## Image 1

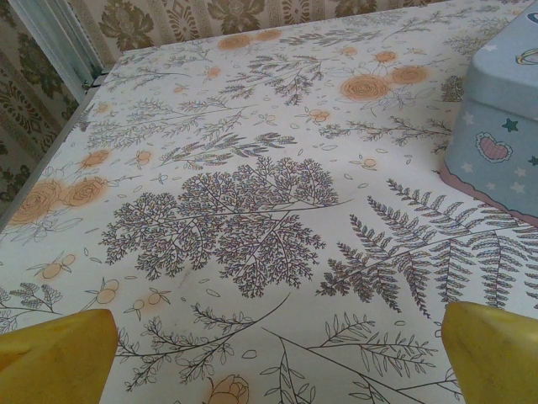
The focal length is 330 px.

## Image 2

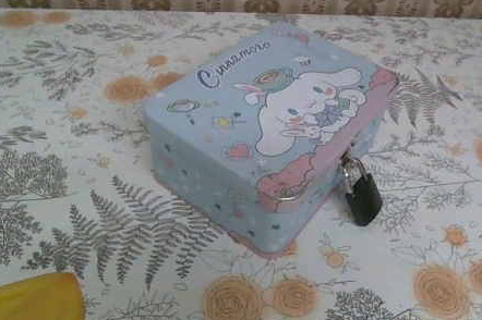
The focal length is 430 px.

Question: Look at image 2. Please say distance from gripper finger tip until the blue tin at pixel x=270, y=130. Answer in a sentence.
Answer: Distance from the claw tips to the blue tin at pixel x=270, y=130 is estimated at 20.1 cm.

